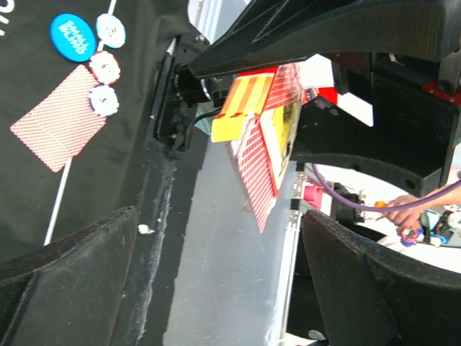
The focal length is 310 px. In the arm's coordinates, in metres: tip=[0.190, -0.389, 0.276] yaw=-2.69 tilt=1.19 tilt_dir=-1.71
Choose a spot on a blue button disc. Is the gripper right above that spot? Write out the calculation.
Blue button disc: pixel (72, 35)
Going straight down, the gripper lands at: (3, 193)
Error right in the picture: about 0.062 m
Error up in the picture: about 0.172 m
Picture right, in the arm's axes = (cos(yaw), sin(yaw)) = (cos(-2.69), sin(-2.69)) = (-0.900, -0.436)
Picture up, in the arm's axes = (-sin(yaw), cos(yaw)) = (0.436, -0.900)
Move = error right * picture right + error up * picture up = 0.062 * (-0.900, -0.436) + 0.172 * (0.436, -0.900) = (0.019, -0.182) m
Target = tip + move = (0.190, -0.389) + (0.019, -0.182) = (0.209, -0.571) m
Length of the move = sqrt(0.019^2 + (-0.182)^2) = 0.183 m
Lined up (within 0.02 m)? 0.183 >= 0.02, so no
